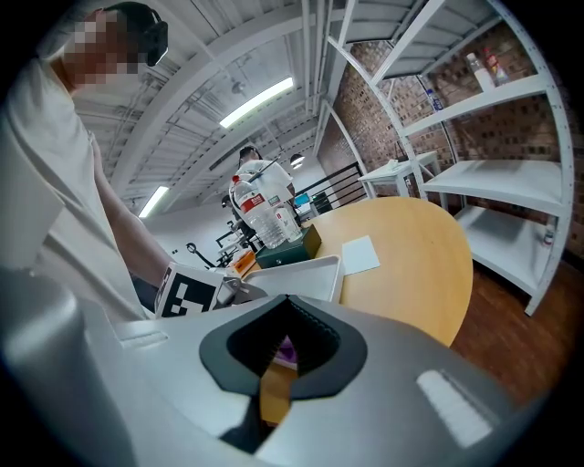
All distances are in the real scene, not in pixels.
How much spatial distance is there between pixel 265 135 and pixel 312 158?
2.045 metres

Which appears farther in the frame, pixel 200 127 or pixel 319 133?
pixel 319 133

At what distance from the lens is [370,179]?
1370 millimetres

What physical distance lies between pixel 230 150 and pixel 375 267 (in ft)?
13.311

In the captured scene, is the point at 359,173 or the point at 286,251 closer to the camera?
the point at 286,251

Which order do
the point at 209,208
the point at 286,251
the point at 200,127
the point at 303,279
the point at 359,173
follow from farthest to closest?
the point at 209,208 > the point at 359,173 > the point at 200,127 > the point at 286,251 > the point at 303,279

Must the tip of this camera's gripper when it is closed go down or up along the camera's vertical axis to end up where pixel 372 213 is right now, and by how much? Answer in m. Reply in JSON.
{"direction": "up", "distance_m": 0.113}

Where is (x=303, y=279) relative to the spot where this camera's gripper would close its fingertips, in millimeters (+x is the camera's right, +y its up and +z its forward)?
(42, -82, 244)

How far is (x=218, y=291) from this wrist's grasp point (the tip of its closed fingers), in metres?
0.096

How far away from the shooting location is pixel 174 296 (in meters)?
0.113

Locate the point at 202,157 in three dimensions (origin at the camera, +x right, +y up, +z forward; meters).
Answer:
(-2.135, 1.732, 2.802)

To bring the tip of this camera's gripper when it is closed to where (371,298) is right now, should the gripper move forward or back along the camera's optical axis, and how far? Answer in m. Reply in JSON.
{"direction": "forward", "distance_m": 0.099}

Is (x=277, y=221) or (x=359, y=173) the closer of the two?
(x=277, y=221)

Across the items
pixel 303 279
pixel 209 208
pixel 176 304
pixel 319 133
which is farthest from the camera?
pixel 209 208

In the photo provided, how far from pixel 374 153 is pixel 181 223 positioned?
5514 mm

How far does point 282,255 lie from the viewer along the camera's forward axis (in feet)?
1.557

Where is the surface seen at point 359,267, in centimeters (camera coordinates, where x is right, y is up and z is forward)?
(16.2, -9.1, 29.4)

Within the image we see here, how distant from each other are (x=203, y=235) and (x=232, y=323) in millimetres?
5134

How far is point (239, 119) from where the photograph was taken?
2.366 metres

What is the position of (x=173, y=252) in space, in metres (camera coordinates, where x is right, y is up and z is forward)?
(-3.361, -0.686, 3.271)

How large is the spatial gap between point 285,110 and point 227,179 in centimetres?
289.5

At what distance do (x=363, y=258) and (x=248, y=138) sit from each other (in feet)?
12.592

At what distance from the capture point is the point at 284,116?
113.34 inches

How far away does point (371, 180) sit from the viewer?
4.480 feet

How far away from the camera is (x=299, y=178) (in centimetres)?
483.2

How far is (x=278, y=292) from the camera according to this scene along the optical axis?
0.353 metres

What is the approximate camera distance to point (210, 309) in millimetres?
137
